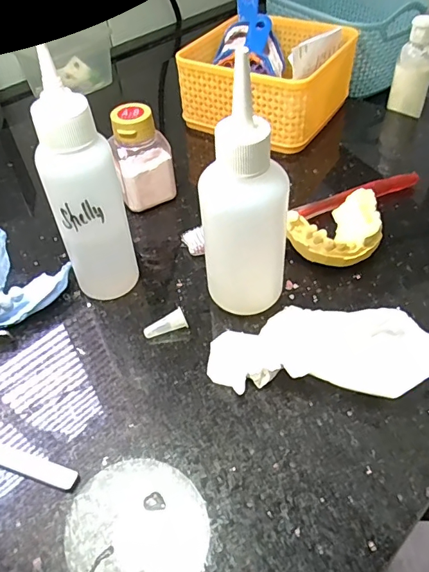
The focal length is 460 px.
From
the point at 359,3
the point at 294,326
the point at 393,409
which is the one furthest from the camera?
the point at 359,3

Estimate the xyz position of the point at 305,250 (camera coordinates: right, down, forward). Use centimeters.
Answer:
(6.0, -2.3, 30.4)

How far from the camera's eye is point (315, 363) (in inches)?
9.47

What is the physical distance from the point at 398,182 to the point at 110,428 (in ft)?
0.897

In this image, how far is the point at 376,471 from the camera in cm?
21.6

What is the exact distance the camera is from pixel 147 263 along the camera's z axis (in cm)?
31.7

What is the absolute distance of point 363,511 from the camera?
0.204 m

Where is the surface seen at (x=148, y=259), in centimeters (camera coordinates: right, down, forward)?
(-4.6, -1.8, 32.1)

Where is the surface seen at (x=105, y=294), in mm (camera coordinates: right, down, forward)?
(-71, 5, 296)

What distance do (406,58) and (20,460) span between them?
0.440m

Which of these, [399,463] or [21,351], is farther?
[21,351]

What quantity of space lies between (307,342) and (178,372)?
0.074 metres

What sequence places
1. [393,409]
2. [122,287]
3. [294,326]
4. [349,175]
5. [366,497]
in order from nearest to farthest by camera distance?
[366,497] < [393,409] < [294,326] < [122,287] < [349,175]

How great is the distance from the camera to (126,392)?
0.825 ft

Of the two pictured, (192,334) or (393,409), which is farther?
(192,334)

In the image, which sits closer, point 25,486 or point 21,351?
point 25,486

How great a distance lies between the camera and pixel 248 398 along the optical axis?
0.244 metres

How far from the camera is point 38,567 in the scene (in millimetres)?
196

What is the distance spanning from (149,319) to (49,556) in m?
0.133

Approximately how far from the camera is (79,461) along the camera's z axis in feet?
0.741

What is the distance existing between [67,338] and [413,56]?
0.382 meters

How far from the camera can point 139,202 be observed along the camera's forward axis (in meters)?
0.347

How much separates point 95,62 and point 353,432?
514mm
